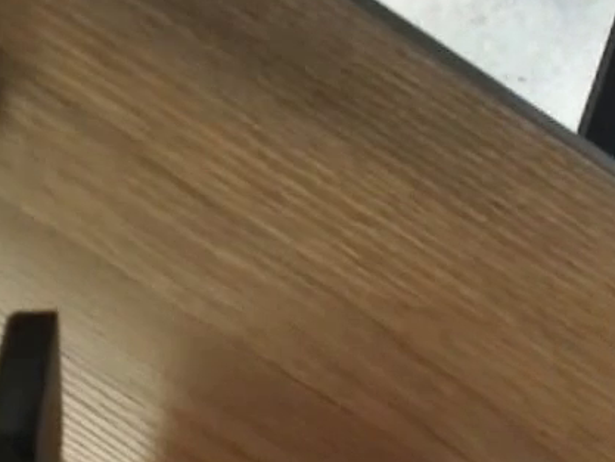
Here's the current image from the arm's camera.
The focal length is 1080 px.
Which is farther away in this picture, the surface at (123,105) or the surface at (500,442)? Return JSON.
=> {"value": "surface at (500,442)"}
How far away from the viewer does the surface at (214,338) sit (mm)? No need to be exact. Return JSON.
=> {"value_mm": 342}
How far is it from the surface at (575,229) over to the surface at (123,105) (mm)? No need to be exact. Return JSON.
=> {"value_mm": 133}
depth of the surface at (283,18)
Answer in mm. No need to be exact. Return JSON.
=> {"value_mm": 291}
